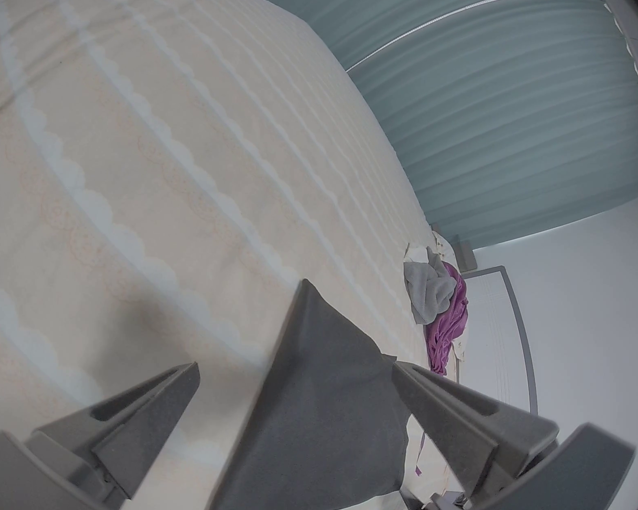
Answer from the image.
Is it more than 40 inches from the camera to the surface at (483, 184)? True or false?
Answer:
True
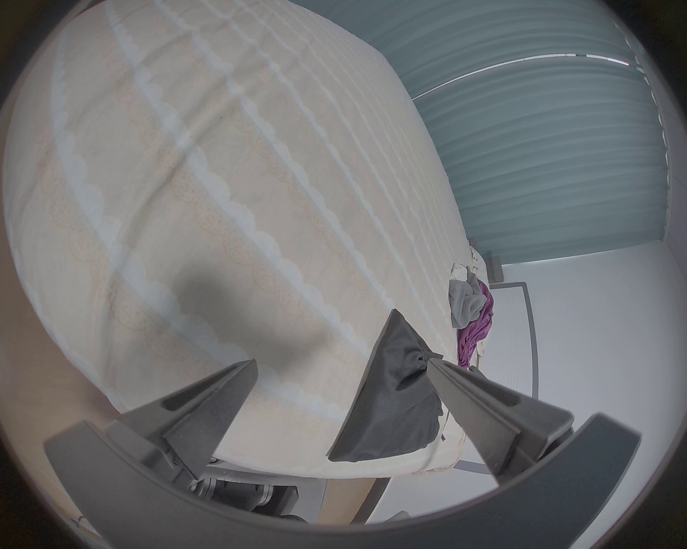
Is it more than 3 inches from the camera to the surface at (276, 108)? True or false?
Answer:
True
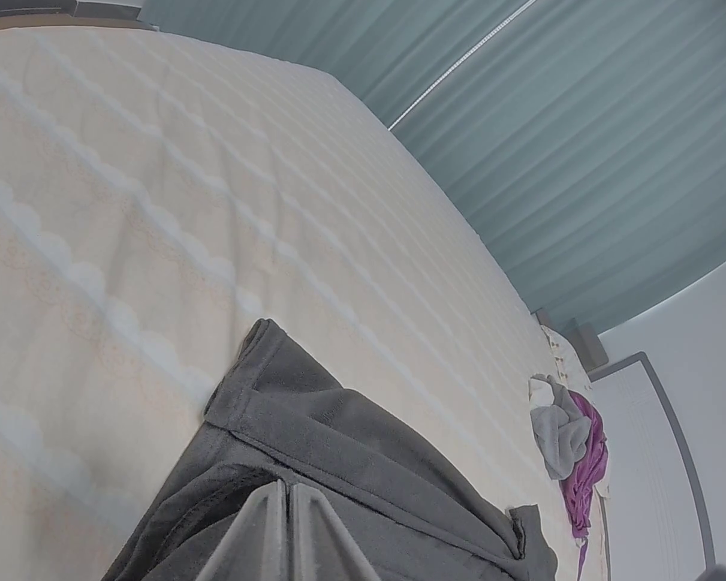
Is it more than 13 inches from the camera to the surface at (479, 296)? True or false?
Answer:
True
